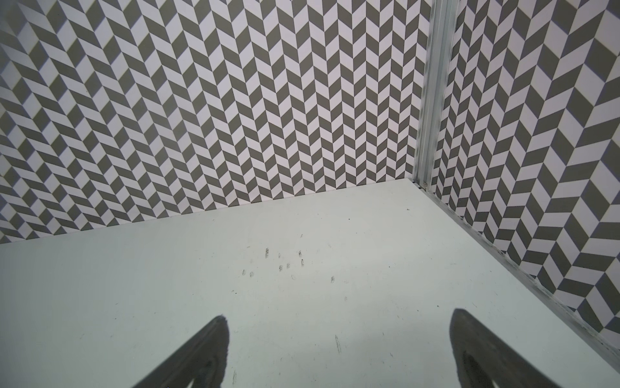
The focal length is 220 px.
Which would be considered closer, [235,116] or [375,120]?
[235,116]

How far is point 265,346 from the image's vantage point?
21.8 centimetres

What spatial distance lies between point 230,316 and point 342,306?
130 millimetres

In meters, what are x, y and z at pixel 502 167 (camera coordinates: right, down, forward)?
(0.262, -0.054, 0.333)

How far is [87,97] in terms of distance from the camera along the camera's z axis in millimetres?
360

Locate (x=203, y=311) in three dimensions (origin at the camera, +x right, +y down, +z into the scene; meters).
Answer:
(-0.154, 0.120, 0.257)

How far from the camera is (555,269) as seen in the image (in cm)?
28.0

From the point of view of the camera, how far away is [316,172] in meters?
0.487

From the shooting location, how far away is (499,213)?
35.1cm

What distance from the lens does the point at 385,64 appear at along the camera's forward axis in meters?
0.417

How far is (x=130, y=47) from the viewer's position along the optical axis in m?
0.341

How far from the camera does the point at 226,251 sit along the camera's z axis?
0.343 meters

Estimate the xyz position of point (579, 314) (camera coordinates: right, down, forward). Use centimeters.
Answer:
(30.1, 12.5, 26.0)

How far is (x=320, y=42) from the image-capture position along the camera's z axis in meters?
0.380

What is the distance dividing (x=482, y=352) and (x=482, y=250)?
0.274 metres

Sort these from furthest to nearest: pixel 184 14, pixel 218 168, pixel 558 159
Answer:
pixel 218 168, pixel 184 14, pixel 558 159

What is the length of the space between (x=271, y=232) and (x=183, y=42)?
32.2 cm

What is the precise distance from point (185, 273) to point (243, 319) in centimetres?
13.5

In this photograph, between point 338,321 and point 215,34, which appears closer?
point 338,321

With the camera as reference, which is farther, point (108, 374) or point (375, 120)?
point (375, 120)

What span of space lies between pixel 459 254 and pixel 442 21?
37.2 centimetres

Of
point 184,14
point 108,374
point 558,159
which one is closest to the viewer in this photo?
point 108,374

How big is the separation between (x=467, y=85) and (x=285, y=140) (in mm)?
342
